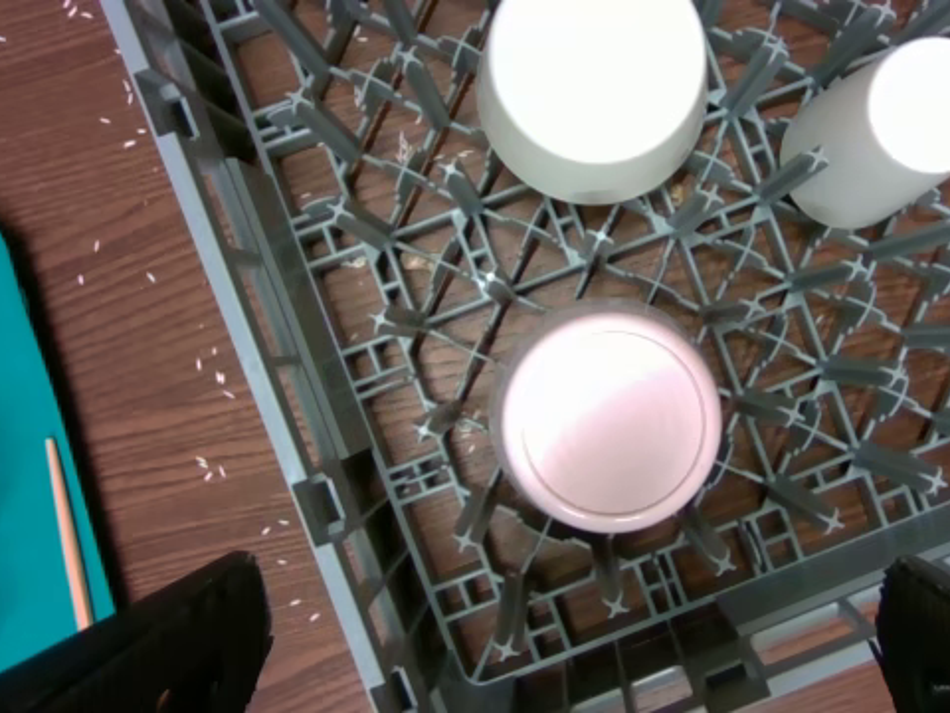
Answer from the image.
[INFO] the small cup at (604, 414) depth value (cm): 28.3
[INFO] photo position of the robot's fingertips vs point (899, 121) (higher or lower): lower
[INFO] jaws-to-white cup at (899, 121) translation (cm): right by 13.3, up by 4.9, forward by 20.6
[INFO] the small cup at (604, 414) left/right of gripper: right
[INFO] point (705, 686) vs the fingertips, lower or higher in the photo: lower
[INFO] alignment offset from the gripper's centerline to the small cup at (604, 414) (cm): right by 1.4, down by 7.1
